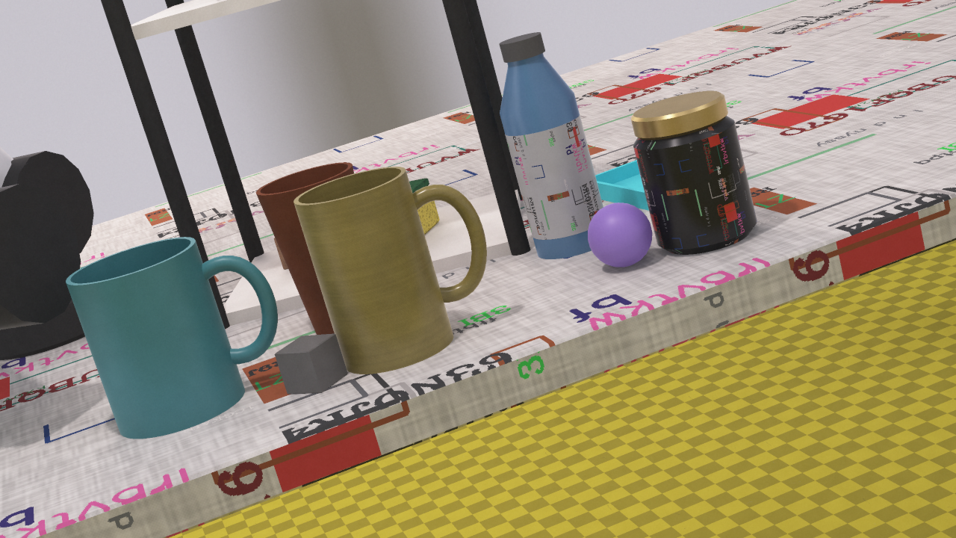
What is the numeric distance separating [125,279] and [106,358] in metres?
0.055

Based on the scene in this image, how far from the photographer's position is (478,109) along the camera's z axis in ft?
3.437

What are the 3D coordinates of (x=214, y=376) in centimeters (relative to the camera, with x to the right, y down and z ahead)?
(-16.3, 6.7, 90.4)

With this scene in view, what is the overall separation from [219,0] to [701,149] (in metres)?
0.378

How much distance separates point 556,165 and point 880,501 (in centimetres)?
144.7

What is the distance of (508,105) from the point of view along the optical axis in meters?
1.017

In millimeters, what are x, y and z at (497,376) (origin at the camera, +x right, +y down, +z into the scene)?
(11, 63, 860)

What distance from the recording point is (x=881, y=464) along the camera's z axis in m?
2.391

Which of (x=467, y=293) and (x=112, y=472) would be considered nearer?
(x=112, y=472)

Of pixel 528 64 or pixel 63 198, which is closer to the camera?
pixel 528 64

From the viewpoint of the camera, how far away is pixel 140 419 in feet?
2.942

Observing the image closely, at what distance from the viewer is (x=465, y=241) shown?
1.116 metres

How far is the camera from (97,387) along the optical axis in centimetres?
104.0

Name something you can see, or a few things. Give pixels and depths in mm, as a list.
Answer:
- bottle (547, 150): 1014 mm

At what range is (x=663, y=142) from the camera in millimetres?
939

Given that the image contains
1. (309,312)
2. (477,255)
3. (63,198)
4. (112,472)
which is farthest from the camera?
(63,198)

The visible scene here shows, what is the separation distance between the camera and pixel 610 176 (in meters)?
1.195

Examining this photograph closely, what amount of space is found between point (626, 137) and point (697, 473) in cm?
128.7
